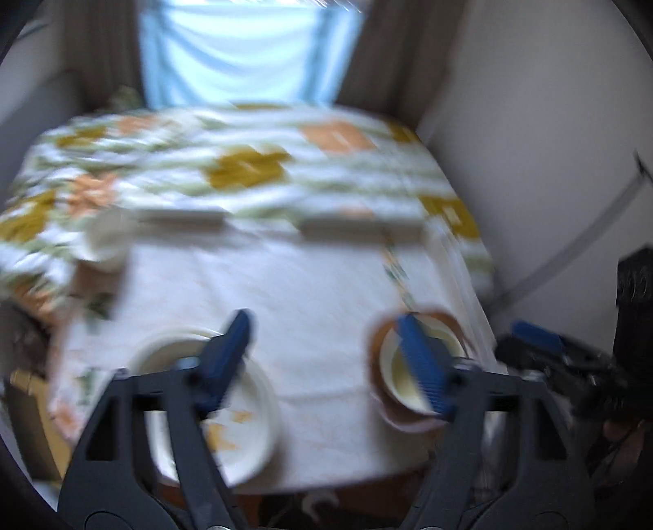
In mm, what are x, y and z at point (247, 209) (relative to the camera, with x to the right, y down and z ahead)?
(-204, -108, 628)

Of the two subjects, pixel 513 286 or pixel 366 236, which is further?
pixel 513 286

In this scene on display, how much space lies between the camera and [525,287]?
67.8 cm

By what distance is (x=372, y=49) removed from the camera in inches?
37.09

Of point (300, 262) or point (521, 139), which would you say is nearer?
point (300, 262)

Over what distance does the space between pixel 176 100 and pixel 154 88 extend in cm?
19.0

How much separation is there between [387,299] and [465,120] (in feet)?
3.65

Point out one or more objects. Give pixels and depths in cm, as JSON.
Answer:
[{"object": "wall", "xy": [531, 163], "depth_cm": 64.2}, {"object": "round white plate", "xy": [253, 428], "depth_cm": 22.0}, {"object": "small white bowl", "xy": [163, 355], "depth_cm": 21.9}, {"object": "floral cloth", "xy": [245, 167], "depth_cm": 75.1}]

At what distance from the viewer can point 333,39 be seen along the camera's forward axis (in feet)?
3.33

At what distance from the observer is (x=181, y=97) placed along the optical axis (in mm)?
1105

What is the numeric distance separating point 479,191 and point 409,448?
1.03m

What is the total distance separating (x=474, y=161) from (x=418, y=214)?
0.49 metres

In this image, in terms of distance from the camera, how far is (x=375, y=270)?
39.2cm

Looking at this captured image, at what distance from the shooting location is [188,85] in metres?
1.06

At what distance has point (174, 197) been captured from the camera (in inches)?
24.58

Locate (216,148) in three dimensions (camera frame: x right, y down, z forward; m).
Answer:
(-0.395, -0.368, 0.789)

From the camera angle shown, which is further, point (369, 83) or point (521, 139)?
point (369, 83)

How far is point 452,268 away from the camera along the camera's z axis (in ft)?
1.26
